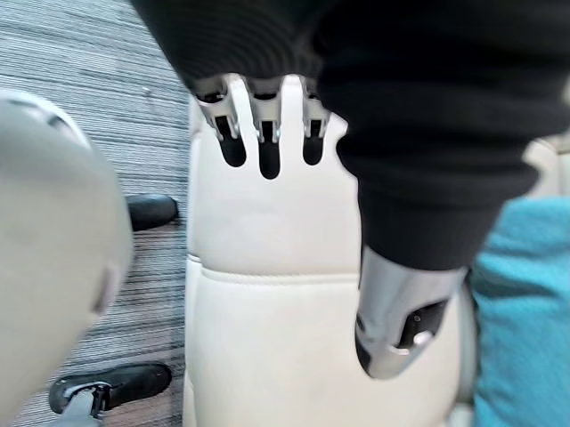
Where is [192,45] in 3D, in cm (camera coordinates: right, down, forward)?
(-2.4, -4.2, 6.6)

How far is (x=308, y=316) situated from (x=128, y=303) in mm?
457

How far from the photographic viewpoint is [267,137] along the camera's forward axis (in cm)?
16.0

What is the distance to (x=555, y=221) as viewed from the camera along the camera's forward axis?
10.40 inches

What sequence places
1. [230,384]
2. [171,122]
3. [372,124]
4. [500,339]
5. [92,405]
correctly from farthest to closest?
[171,122] > [92,405] > [500,339] > [230,384] > [372,124]

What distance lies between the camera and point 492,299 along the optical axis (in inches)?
12.32

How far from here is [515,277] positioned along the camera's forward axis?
0.931ft

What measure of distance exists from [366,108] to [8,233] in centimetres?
16.5

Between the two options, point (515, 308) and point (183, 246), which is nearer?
point (515, 308)

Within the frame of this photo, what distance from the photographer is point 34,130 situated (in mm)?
136

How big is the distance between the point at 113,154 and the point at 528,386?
0.74 metres

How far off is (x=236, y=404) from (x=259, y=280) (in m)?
0.12

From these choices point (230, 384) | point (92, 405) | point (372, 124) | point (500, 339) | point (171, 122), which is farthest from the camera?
point (171, 122)

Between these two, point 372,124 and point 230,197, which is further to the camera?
point 230,197

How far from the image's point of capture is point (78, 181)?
0.498 ft

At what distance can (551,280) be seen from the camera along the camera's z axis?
26.1 centimetres

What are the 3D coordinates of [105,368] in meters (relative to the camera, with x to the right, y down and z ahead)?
(-0.365, 0.289, 0.526)

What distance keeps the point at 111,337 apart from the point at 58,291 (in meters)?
0.49

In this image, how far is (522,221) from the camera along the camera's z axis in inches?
10.93

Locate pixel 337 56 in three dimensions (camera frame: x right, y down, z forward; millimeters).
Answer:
(9, -33, 54)

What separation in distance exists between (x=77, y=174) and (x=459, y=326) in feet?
1.32

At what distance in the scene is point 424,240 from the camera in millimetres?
56
